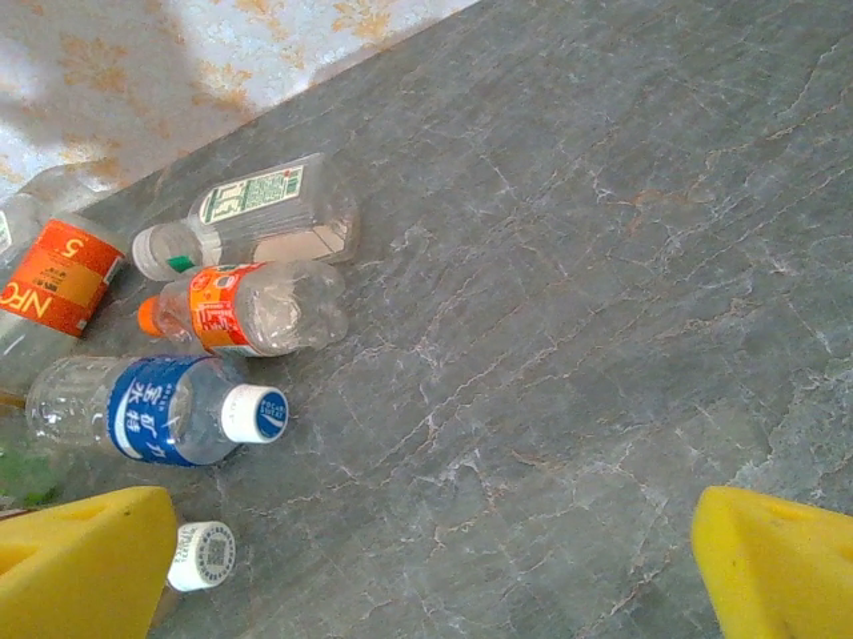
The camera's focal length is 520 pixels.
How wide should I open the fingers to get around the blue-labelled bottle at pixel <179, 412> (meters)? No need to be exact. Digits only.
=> 0.06
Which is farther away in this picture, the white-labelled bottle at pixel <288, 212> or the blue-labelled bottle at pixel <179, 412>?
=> white-labelled bottle
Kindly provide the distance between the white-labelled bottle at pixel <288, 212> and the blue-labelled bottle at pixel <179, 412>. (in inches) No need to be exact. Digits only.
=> 5
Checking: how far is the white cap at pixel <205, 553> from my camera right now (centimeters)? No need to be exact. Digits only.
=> 25
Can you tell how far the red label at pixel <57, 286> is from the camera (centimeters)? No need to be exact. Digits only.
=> 38
